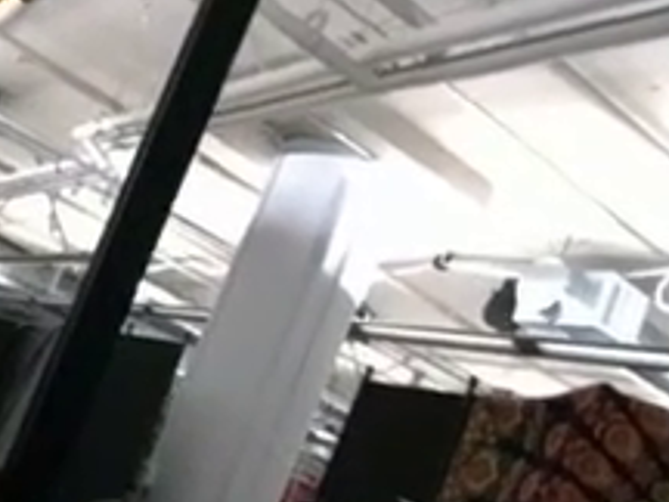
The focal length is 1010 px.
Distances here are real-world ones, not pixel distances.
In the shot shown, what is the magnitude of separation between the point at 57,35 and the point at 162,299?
1351mm

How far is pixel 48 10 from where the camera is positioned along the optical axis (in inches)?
159.02

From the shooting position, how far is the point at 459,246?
430.5 centimetres

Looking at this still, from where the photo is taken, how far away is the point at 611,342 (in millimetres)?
3978

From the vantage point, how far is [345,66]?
3.37 m

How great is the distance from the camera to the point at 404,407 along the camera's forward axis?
2681 millimetres

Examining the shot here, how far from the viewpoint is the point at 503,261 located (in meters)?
4.30

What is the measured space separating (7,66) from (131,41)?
922mm

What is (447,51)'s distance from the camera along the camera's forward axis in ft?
10.51

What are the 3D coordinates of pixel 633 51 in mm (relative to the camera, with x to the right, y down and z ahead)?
(797, -540, 3081)

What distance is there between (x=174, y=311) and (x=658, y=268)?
6.993ft

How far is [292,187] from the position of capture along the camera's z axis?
4.20m

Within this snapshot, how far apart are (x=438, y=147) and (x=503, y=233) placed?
57.4cm

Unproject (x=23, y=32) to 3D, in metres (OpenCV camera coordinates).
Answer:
(-1.342, -0.943, 4.264)

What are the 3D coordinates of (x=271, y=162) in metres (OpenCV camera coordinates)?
(-0.292, -0.371, 4.399)

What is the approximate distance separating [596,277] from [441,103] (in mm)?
975

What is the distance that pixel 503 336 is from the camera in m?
4.33
